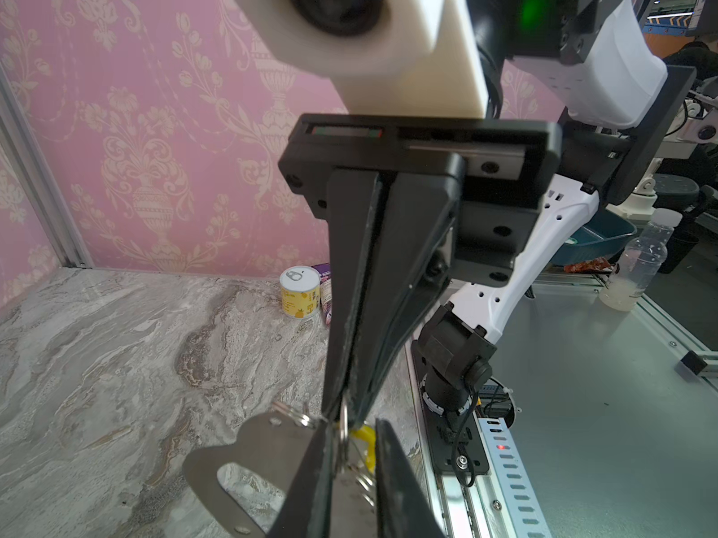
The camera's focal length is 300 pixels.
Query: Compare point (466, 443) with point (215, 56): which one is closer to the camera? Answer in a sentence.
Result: Between point (466, 443) and point (215, 56), the one that comes first in depth is point (466, 443).
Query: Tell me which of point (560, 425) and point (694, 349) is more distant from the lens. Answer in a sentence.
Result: Measured from the camera, the farther of point (560, 425) and point (694, 349) is point (694, 349).
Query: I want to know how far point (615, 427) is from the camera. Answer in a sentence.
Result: Seen from the camera, point (615, 427) lies at a depth of 448 mm.
